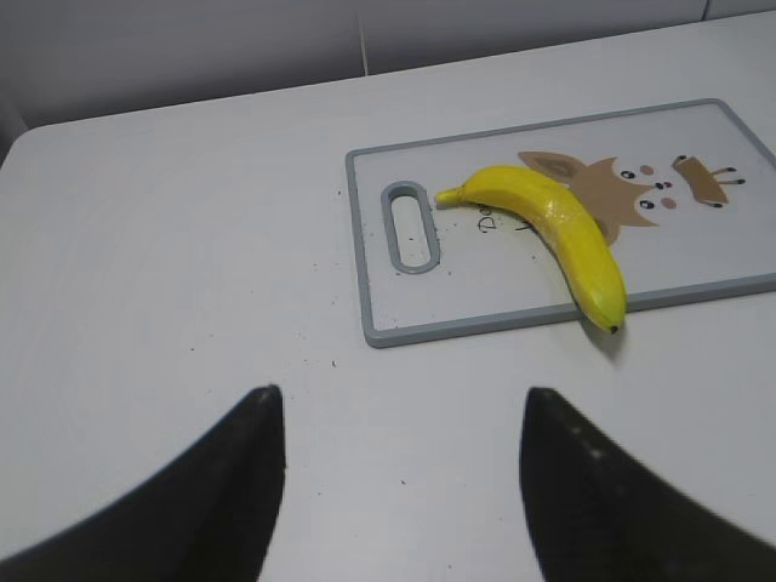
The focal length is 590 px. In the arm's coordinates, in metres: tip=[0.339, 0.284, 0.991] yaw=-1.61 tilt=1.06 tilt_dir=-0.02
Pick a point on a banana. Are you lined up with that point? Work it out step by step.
Banana: pixel (513, 188)
Spot straight below the gripper: below the image
Offset right in the image ~ 0.087 m
Offset up in the image ~ 0.312 m
Image right, in the arm's axes = (cos(yaw), sin(yaw)) = (cos(-1.61), sin(-1.61)) = (-0.039, -0.999)
Image up, in the arm's axes = (-sin(yaw), cos(yaw)) = (0.999, -0.039)
Move = offset right * image right + offset up * image up = 0.087 * (-0.039, -0.999) + 0.312 * (0.999, -0.039) = (0.308, -0.099) m
New position = tip + move = (0.339, 0.284) + (0.308, -0.099) = (0.647, 0.185) m
Distance to move = sqrt(0.308**2 + (-0.099)**2) = 0.324 m
Lined up (within 0.02 m)? 0.324 >= 0.02, so no
